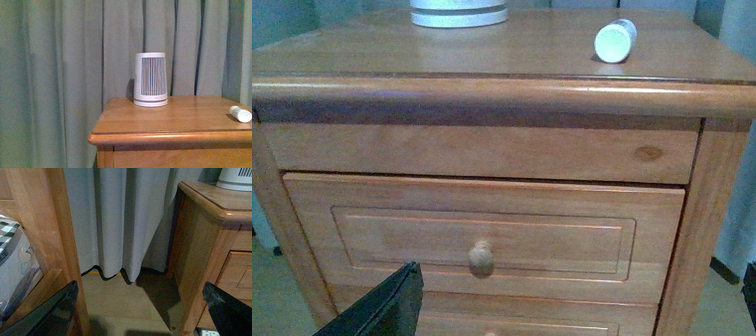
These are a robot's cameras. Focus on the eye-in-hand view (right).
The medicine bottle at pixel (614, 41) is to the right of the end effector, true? yes
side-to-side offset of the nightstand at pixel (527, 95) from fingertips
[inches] 1.0 in left
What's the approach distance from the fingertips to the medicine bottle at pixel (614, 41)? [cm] approx. 26.7 cm
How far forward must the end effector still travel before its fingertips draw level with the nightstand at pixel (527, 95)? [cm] approx. 22.1 cm
